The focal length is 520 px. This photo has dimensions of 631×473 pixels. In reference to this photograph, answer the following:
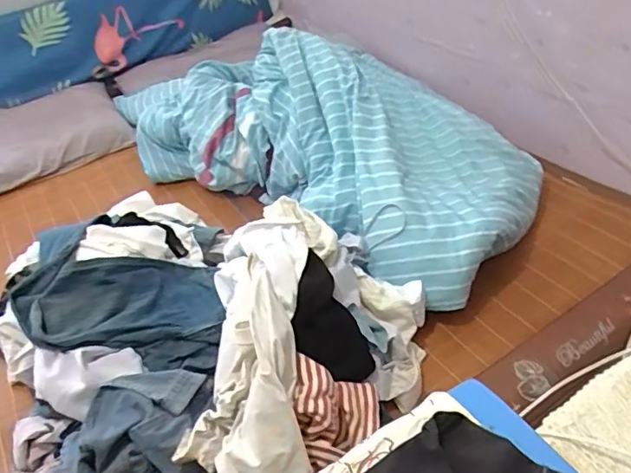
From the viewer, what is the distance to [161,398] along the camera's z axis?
0.869 metres

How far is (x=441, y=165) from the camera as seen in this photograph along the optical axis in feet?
4.014

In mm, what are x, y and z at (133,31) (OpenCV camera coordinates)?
(-730, -820, 2084)

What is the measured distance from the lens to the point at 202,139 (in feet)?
4.937

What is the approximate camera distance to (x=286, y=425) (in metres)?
0.770

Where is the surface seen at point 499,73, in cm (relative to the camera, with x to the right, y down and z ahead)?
(55.1, -48.9, 156.0)

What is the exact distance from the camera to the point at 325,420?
2.669 ft

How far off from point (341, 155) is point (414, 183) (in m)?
0.194

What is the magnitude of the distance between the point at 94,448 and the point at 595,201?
1218 mm

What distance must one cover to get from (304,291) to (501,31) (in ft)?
3.334

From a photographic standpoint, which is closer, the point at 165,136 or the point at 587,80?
the point at 587,80

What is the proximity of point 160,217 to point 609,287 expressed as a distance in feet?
3.625

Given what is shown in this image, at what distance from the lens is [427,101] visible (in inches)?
53.88

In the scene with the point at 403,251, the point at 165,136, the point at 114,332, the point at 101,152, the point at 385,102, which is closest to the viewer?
the point at 114,332

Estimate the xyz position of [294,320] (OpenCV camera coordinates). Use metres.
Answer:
(-0.037, 0.148, 0.913)

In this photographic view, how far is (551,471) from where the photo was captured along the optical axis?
1.616 ft

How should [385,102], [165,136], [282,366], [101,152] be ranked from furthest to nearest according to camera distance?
[101,152], [165,136], [385,102], [282,366]

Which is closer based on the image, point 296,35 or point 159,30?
point 296,35

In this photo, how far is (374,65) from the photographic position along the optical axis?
6.203 feet

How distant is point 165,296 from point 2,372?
474 mm

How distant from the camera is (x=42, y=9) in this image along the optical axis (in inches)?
75.22

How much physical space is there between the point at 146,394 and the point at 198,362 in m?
0.117

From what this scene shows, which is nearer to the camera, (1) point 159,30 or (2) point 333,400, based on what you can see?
(2) point 333,400
